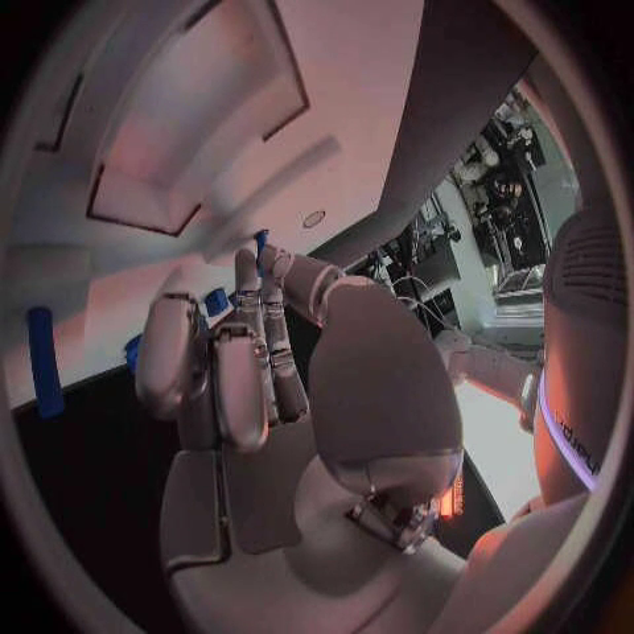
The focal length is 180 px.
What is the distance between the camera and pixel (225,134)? 41 mm
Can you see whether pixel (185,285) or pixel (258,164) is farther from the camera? pixel (185,285)
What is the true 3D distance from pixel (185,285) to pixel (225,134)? 122 mm
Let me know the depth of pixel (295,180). 96 mm
